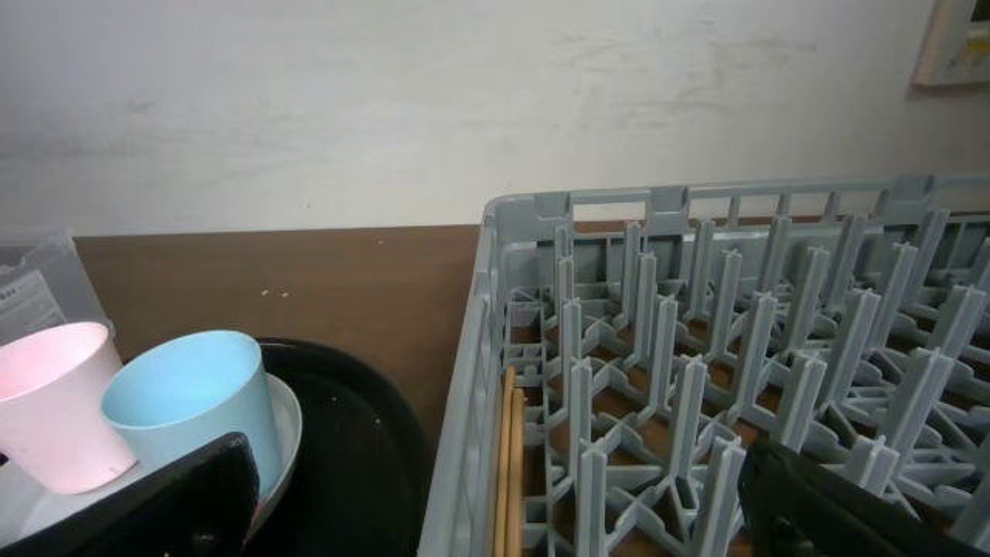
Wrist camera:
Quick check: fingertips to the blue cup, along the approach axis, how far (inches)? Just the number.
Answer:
6.2
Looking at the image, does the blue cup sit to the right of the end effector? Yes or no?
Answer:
no
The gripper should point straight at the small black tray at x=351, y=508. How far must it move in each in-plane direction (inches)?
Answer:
3.1 left and 6.6 down
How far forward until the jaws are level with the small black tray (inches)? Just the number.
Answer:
5.2
